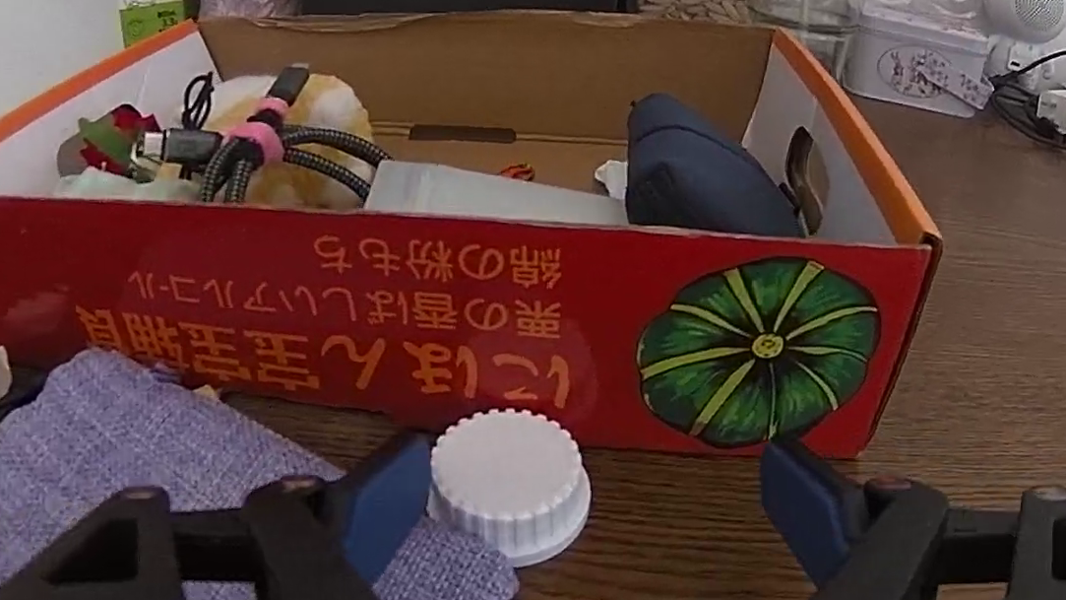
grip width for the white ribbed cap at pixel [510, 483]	4 centimeters
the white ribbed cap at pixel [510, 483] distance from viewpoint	17 centimeters
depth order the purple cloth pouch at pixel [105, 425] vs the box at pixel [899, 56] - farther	The box
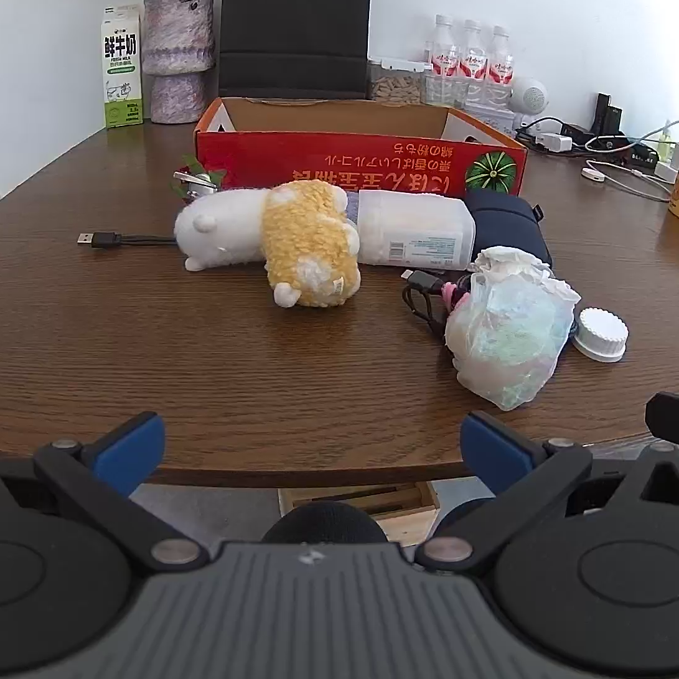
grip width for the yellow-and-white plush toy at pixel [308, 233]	6 centimeters
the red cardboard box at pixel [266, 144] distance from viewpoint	40 centimeters
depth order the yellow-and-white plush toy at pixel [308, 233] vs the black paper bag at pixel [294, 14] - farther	The black paper bag
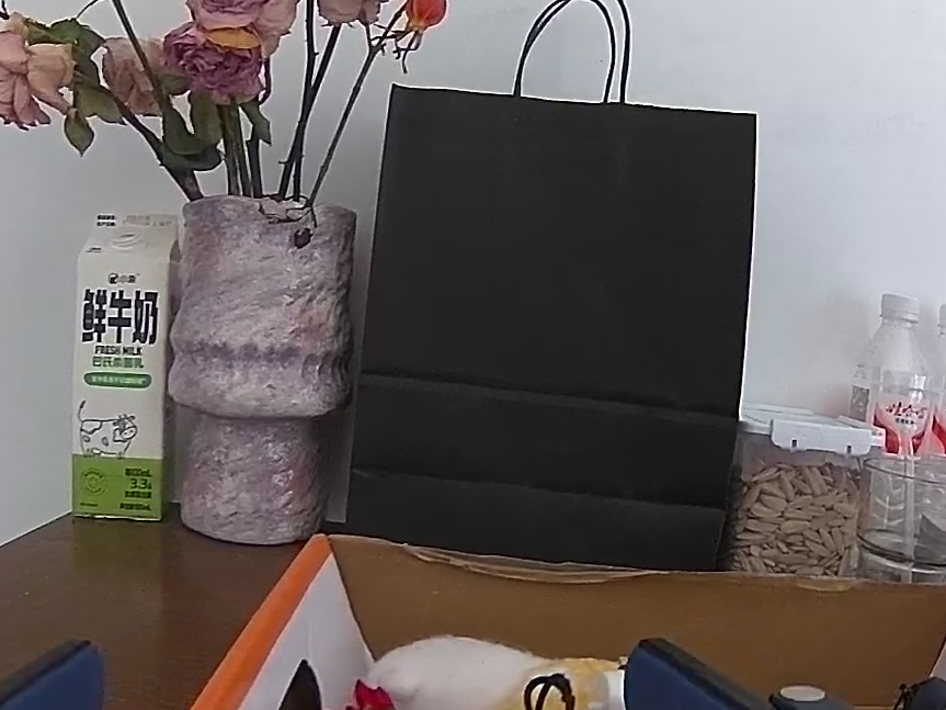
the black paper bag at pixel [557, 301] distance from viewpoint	52 centimeters
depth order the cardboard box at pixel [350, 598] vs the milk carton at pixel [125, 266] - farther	The milk carton
